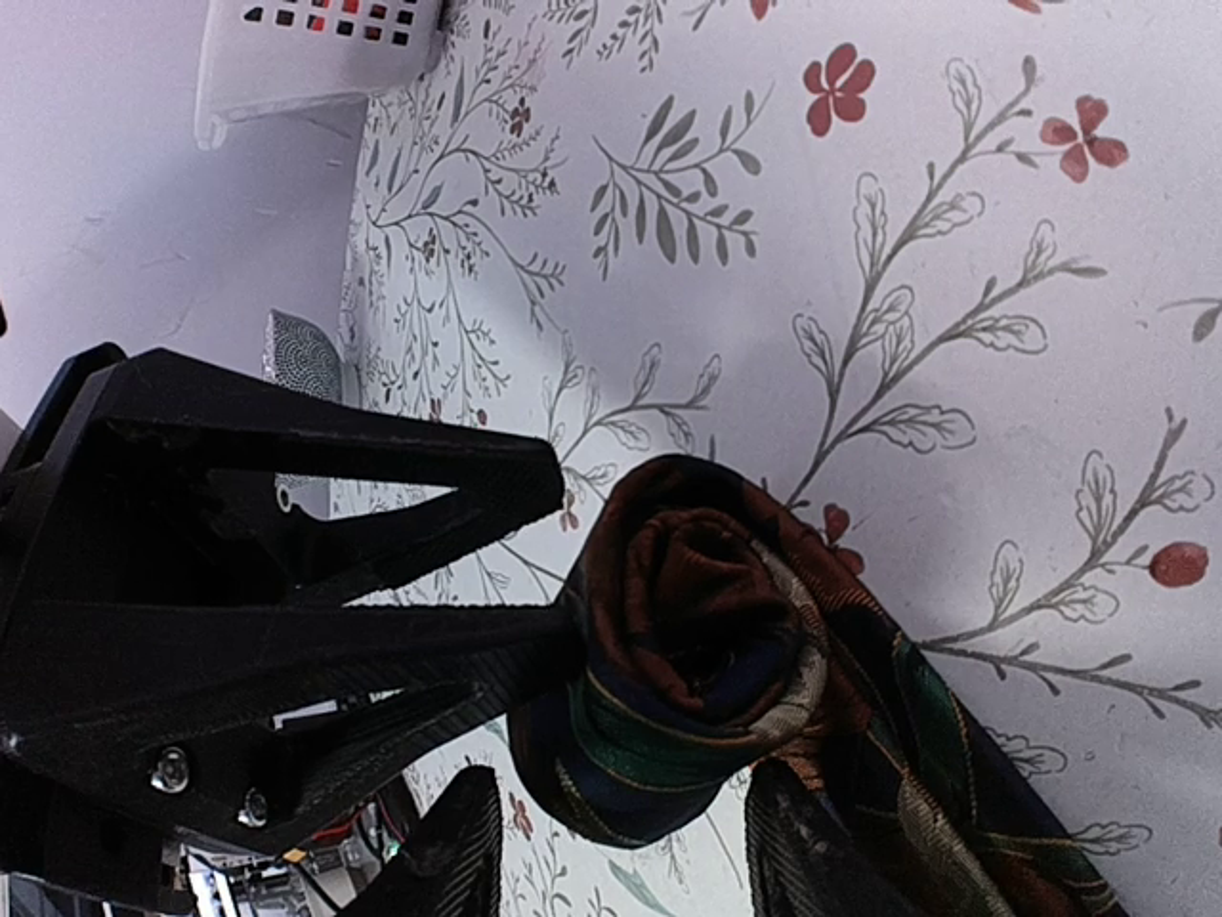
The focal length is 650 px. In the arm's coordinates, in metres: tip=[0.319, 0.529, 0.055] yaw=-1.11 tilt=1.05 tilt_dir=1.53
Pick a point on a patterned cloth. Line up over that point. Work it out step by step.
Patterned cloth: at (739, 650)
Going straight down, the gripper lands at: (622, 786)
Gap right in the picture ~ 0.009 m
Gap up in the picture ~ 0.022 m
Picture right, in the arm's axes = (cos(yaw), sin(yaw)) = (cos(-1.11), sin(-1.11)) = (0.445, -0.896)
Picture up, in the arm's axes = (-sin(yaw), cos(yaw)) = (0.896, 0.445)
Move = gap right * picture right + gap up * picture up = 0.009 * (0.445, -0.896) + 0.022 * (0.896, 0.445) = (0.024, 0.002) m
Target = tip + move = (0.319, 0.529) + (0.024, 0.002) = (0.343, 0.531) m
Distance to move = sqrt(0.024**2 + 0.002**2) = 0.024 m
Lined up before the move (within 0.02 m)? 0.024 >= 0.02, so no
